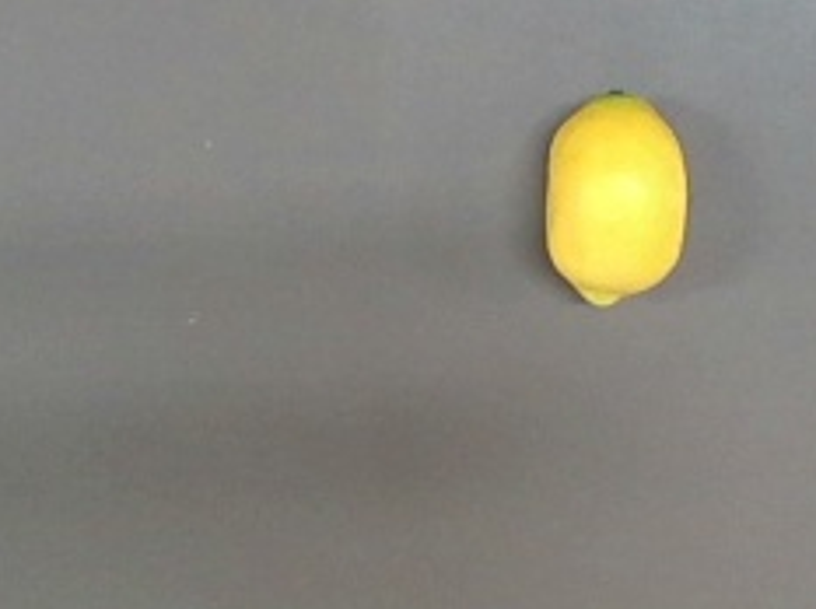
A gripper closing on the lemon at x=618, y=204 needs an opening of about 2 inches.
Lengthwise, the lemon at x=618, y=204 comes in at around 3 inches.
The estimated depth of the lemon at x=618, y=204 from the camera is 22 inches.
